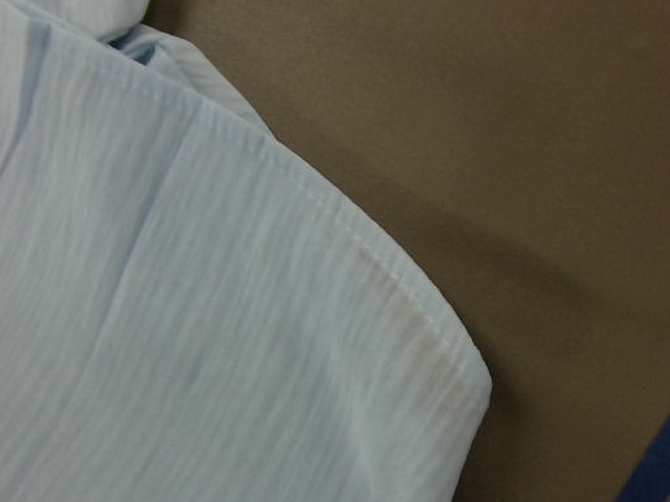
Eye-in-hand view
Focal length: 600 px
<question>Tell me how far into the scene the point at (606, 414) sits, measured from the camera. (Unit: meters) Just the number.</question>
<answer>0.152</answer>
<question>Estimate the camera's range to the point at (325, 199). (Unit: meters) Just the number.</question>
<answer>0.163</answer>
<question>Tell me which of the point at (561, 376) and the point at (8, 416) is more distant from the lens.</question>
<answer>point at (8, 416)</answer>
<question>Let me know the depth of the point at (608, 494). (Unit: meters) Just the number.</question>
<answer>0.151</answer>
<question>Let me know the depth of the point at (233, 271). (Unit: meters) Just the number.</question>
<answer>0.172</answer>
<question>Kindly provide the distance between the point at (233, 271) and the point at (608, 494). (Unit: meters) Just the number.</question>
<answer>0.115</answer>
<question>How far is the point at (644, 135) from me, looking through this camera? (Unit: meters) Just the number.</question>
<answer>0.154</answer>
